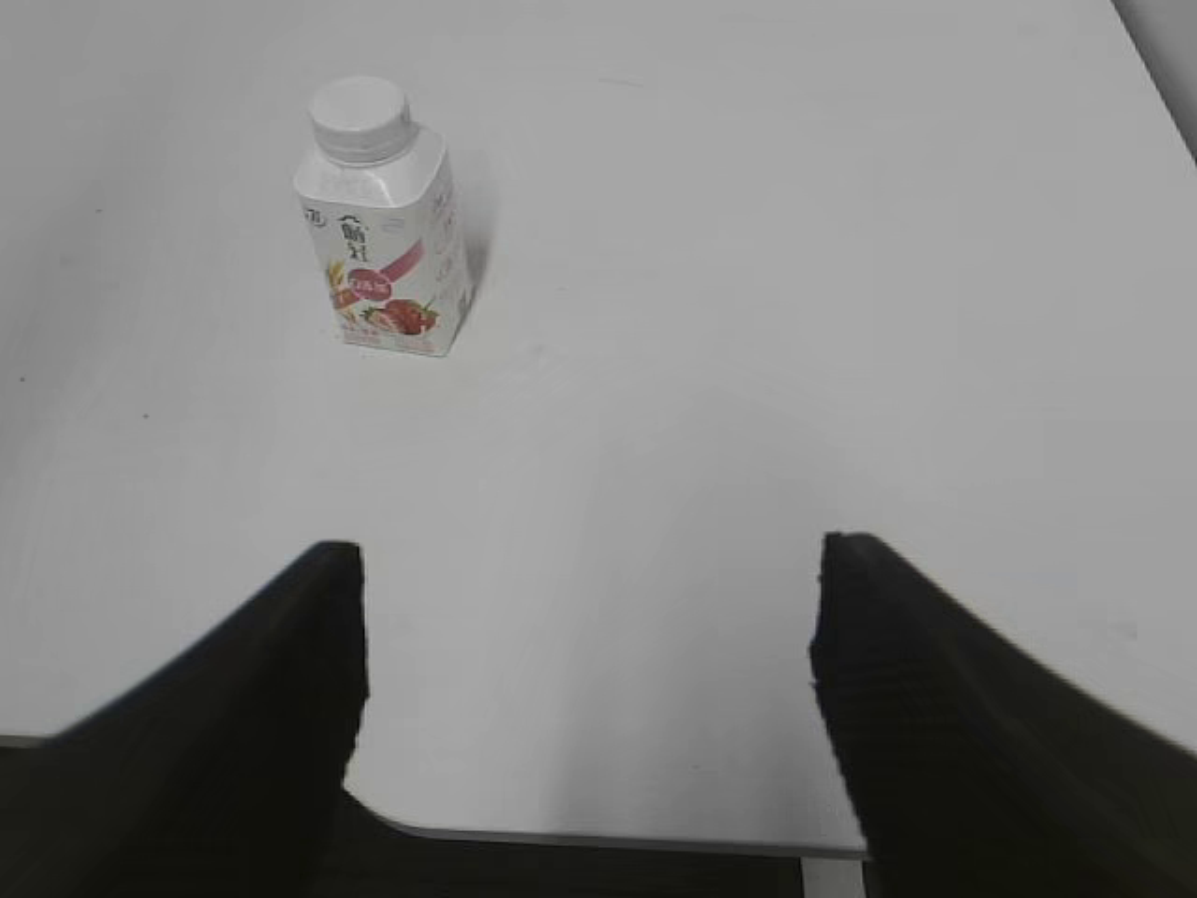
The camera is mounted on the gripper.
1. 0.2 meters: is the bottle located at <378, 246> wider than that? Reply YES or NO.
NO
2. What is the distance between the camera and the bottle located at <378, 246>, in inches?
15 inches
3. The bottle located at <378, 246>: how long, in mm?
129 millimeters
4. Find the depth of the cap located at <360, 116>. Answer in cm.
36 centimeters
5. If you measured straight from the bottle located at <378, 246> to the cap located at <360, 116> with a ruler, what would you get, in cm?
5 centimeters
